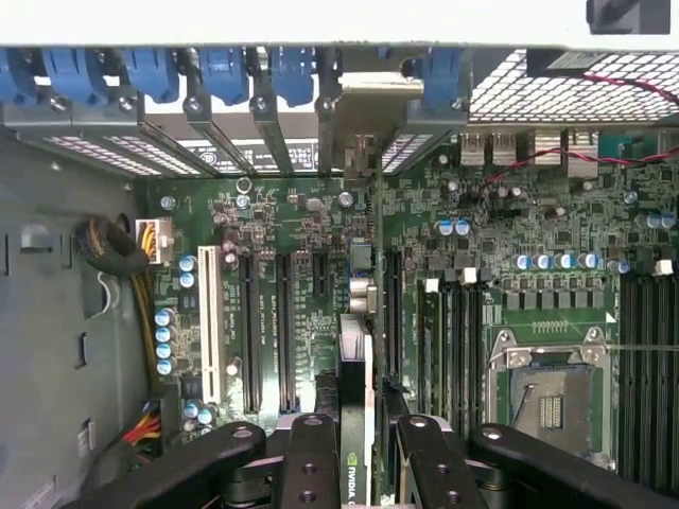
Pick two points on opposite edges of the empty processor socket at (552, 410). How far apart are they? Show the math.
True size ≈ 5.1 cm
Edge pixels: (510, 410), (591, 410)
Apparent size = 591 - 510 = 81 px
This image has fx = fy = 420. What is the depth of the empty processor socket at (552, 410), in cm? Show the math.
Distance from the camera = focal length × true size / apparent size = 420 × 5.1 / 81 = 26.4 cm
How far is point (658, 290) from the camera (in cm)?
24.6
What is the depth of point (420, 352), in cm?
24.4
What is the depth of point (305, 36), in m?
0.088
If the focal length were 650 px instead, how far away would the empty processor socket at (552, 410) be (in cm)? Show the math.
Distance from the camera = focal length × true size / apparent size = 650 × 5.1 / 81 = 40.9 cm
